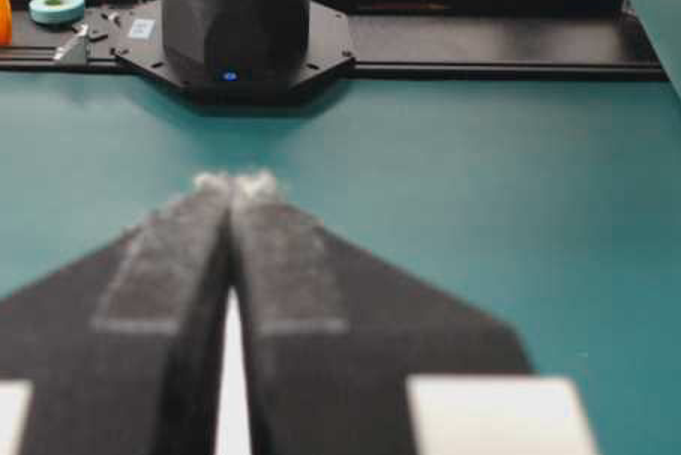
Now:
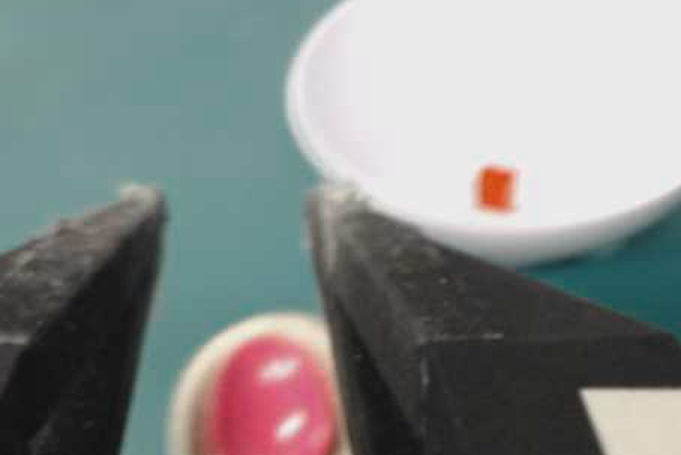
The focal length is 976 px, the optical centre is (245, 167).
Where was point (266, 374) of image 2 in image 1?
out of view
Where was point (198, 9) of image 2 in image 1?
out of view
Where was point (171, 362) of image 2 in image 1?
out of view
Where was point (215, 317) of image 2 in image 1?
out of view
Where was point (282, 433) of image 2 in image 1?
out of view
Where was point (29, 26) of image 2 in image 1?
out of view
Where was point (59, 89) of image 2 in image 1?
out of view
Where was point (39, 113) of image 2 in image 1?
out of view
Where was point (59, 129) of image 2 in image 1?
out of view
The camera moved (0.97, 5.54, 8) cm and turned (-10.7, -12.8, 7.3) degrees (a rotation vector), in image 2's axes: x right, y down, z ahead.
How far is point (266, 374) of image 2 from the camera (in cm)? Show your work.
Match in image 1: out of view, so can't triangulate
Depth by eye ≈ 31.1 cm
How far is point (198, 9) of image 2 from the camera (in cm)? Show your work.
Match in image 1: out of view, so can't triangulate
Depth by eye ≈ 53.5 cm
